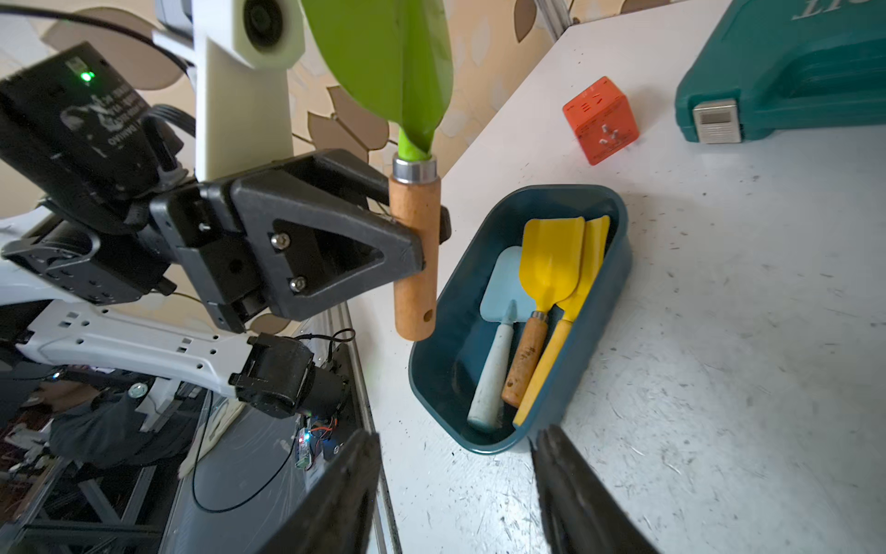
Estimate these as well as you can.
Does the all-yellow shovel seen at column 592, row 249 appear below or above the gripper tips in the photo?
In the photo, the all-yellow shovel seen at column 592, row 249 is above the gripper tips.

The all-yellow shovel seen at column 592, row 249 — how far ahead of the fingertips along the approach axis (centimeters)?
21.2 centimeters.

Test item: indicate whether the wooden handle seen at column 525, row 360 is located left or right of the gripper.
From what I can see, right.

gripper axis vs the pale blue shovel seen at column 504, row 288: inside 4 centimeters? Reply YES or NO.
NO.

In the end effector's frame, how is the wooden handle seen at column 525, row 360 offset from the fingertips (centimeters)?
Measured from the fingertips in the gripper's own frame, the wooden handle seen at column 525, row 360 lies 6.8 centimeters right, 11.0 centimeters down and 16.1 centimeters forward.

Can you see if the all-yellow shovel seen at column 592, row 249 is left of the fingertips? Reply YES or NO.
NO.

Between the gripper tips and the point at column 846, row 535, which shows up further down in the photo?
The point at column 846, row 535 is further down in the photo.

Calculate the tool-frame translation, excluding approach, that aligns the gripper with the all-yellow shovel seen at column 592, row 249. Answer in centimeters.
The gripper should go 13.4 centimeters right and 2.8 centimeters down.

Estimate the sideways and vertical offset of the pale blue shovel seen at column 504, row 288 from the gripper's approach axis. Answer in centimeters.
The in-plane displacement from the gripper axis to the pale blue shovel seen at column 504, row 288 amounts to 5.9 centimeters right and 8.6 centimeters down.

